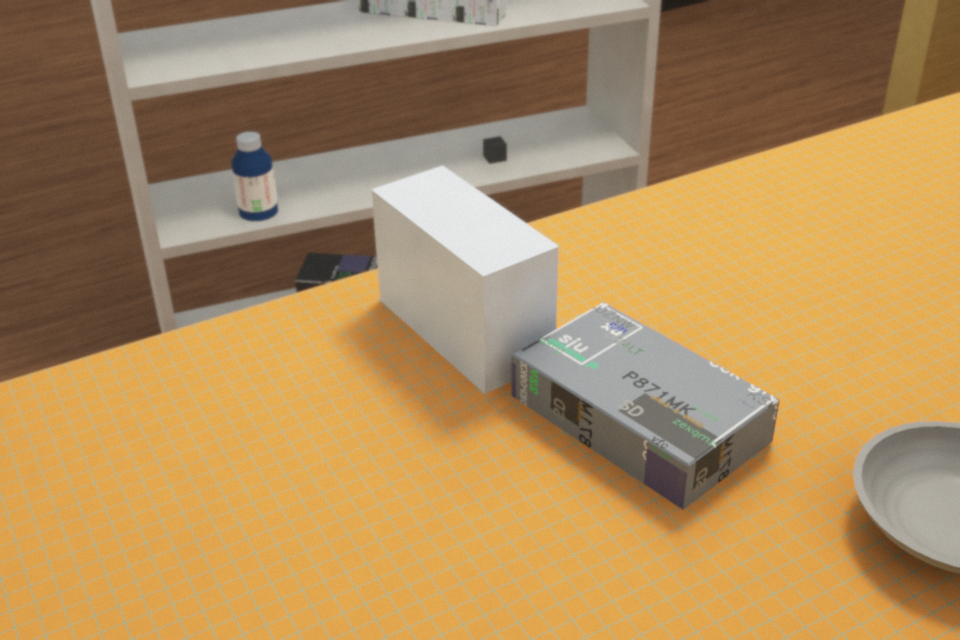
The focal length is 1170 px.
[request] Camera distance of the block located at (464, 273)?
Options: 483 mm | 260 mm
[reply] 483 mm
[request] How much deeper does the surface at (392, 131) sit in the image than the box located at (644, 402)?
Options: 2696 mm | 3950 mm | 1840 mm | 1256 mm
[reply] 1840 mm
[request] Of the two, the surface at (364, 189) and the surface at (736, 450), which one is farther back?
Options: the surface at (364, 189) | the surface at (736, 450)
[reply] the surface at (364, 189)
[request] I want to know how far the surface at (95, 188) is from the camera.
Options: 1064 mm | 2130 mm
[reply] 2130 mm
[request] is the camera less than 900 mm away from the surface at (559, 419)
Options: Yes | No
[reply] Yes
